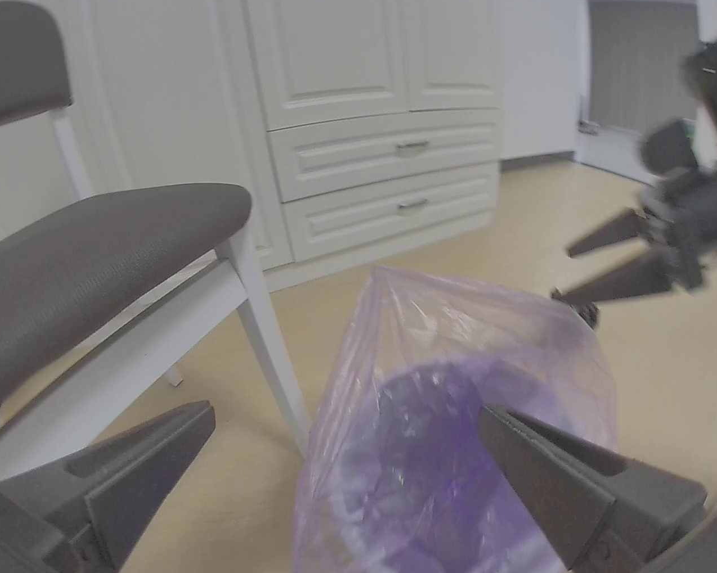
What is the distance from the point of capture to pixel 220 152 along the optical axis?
1.913 feet

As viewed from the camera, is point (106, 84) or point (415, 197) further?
point (415, 197)

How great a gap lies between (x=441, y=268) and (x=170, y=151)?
0.799 metres

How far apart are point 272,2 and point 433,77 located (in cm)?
47.3

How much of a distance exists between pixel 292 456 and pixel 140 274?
1.385 feet

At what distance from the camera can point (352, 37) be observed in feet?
1.840

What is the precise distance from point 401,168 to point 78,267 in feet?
2.649

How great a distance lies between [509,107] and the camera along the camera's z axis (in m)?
1.472

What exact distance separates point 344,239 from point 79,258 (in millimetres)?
753

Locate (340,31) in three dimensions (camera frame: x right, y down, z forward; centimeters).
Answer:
(-3.5, -60.5, 54.3)

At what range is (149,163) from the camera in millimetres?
523

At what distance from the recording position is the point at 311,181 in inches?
28.01

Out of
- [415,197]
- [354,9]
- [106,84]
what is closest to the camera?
[106,84]

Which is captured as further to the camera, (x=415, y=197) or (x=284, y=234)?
(x=415, y=197)

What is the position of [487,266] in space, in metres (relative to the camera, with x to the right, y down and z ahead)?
(0.400, -0.057, 0.863)

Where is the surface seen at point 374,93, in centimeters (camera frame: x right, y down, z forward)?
(4.7, -49.6, 65.8)

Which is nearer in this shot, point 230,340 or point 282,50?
point 282,50

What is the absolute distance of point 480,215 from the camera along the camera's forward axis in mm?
1046

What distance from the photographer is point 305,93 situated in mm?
593

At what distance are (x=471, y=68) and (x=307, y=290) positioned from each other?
85.1 centimetres

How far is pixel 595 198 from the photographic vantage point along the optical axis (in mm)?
1289

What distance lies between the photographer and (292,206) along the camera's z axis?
2.393ft

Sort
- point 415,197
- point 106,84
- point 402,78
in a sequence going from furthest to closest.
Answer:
point 415,197
point 402,78
point 106,84
